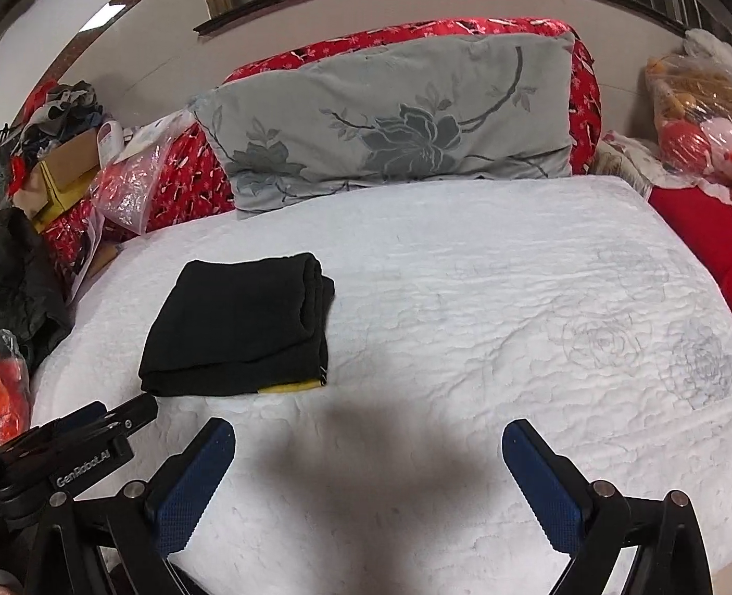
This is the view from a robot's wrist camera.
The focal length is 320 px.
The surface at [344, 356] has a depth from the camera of 27 cm.
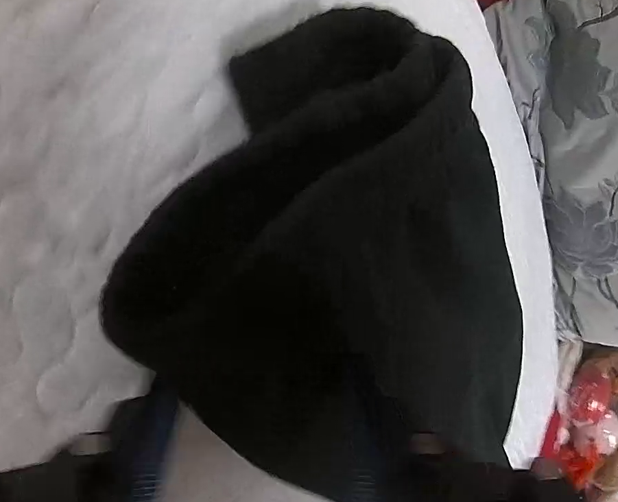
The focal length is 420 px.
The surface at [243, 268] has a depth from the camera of 11 cm.
